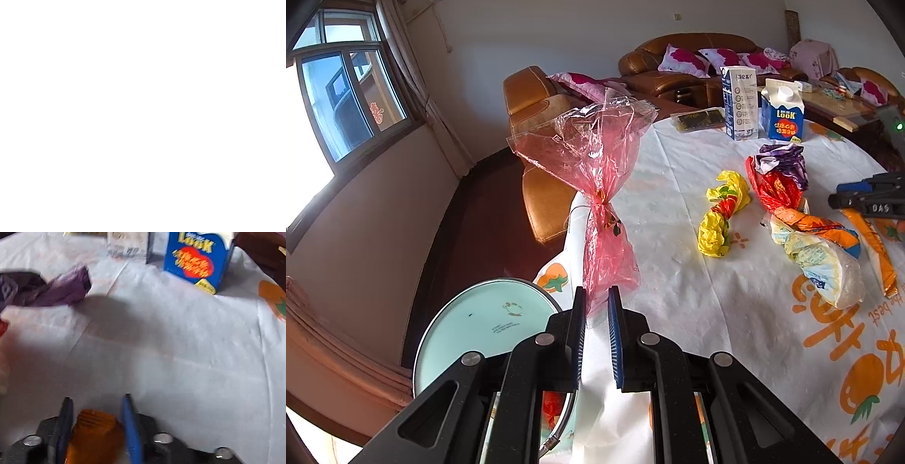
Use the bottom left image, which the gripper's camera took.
Is the blue Look carton at pixel x=201, y=241 further away from the camera than the orange snack wrapper at pixel x=88, y=452? Answer yes or no. yes
Is the surface at x=197, y=268 further away from the camera than the surface at x=235, y=232? Answer yes or no. yes
Is the surface at x=59, y=350 further away from the camera than the surface at x=115, y=433? Answer yes or no. yes
Is the surface at x=206, y=367 further away from the camera than the surface at x=176, y=463? Answer yes or no. yes
